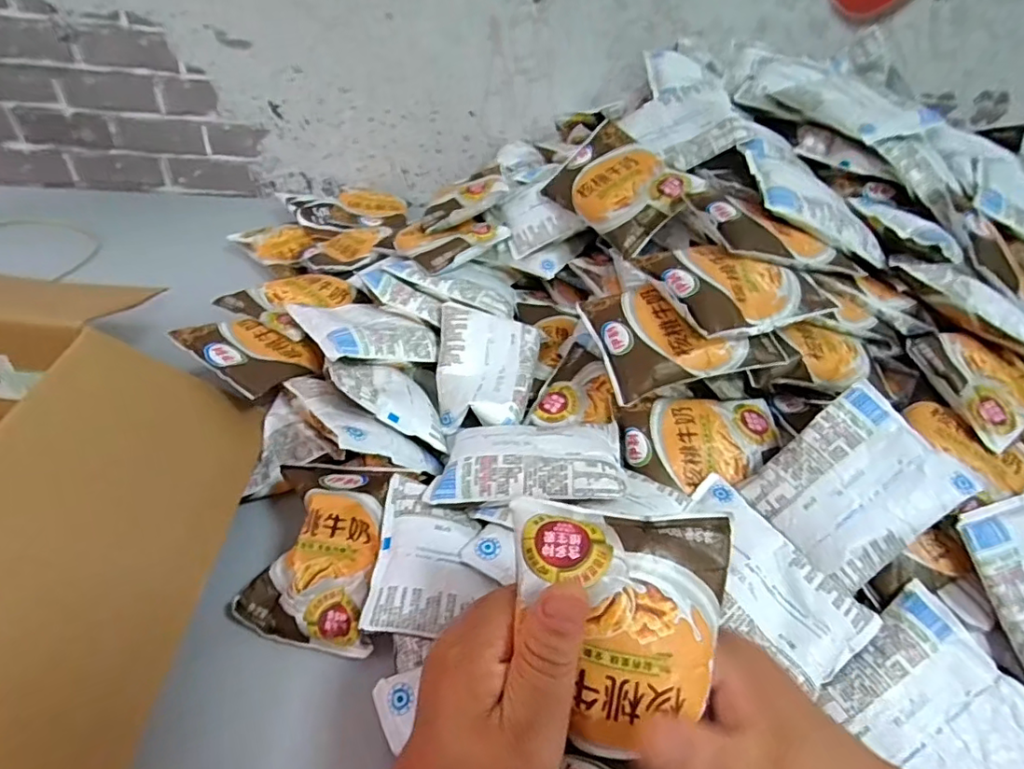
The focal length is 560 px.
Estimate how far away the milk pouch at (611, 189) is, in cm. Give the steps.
Edge pixels: (574, 153), (665, 224)
Physical size ≈ 10.6 cm
Size in the image = √((665 - 574)² + (224 - 153)²) = 115 px
Depth = focal length · physical size / size in the image = 560 · 10.6 / 115 = 51.6 cm
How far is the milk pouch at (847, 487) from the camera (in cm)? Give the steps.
Edge pixels: (795, 547), (918, 433)
Physical size ≈ 11.4 cm
Size in the image = √((918 - 795)² + (547 - 433)²) = 168 px
Depth = focal length · physical size / size in the image = 560 · 11.4 / 168 = 38.0 cm
